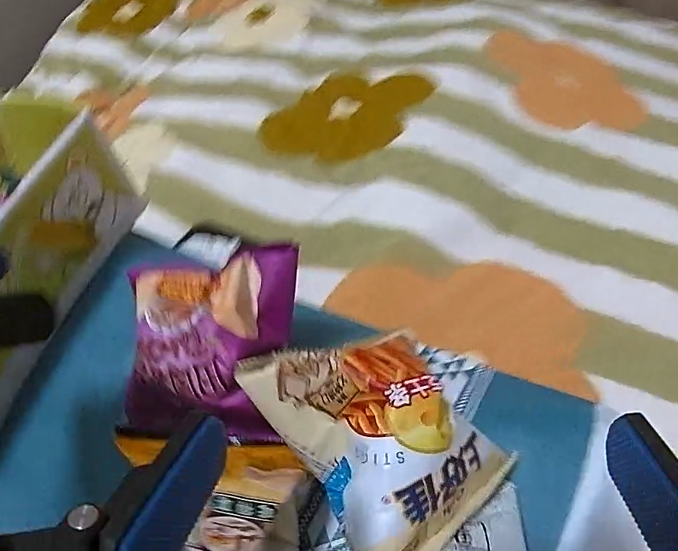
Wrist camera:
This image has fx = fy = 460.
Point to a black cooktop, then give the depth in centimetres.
This photo doesn't show any black cooktop.
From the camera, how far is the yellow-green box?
The yellow-green box sits about 28.9 cm away.
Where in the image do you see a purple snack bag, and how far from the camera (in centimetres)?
(205, 325), 23.2 cm
